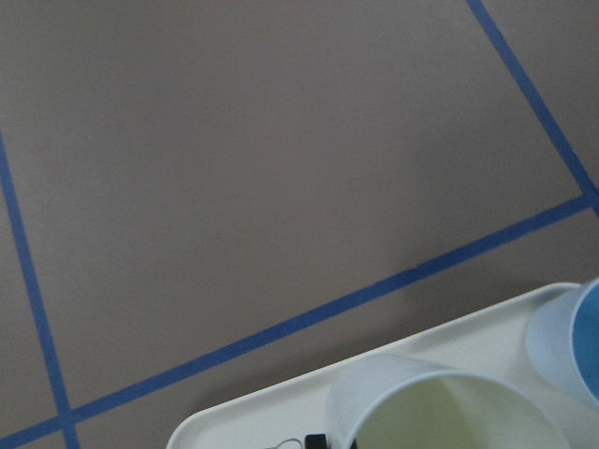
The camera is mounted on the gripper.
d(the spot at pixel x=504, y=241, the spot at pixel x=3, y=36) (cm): 45
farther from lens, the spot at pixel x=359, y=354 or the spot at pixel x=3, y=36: spot at pixel x=3, y=36
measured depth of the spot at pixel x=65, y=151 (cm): 35
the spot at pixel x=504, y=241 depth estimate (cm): 30
